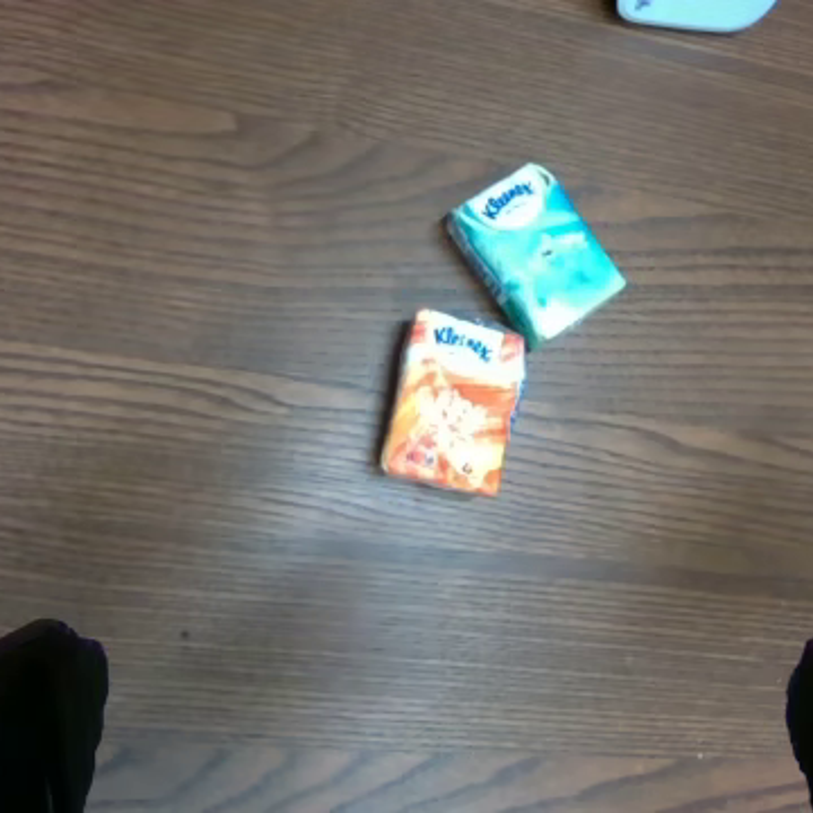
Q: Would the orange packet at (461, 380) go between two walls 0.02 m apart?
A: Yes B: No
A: B: No
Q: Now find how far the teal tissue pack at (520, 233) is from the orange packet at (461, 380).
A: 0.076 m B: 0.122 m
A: A: 0.076 m
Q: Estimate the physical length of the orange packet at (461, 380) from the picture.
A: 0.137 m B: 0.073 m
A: B: 0.073 m
